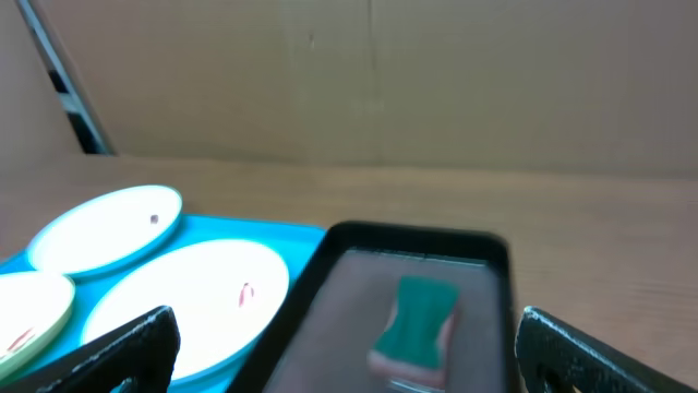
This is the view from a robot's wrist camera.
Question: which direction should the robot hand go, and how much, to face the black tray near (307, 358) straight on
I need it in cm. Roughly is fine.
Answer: Left: 3cm, then down: 17cm

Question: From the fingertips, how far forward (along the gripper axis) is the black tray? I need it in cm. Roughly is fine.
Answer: 14cm

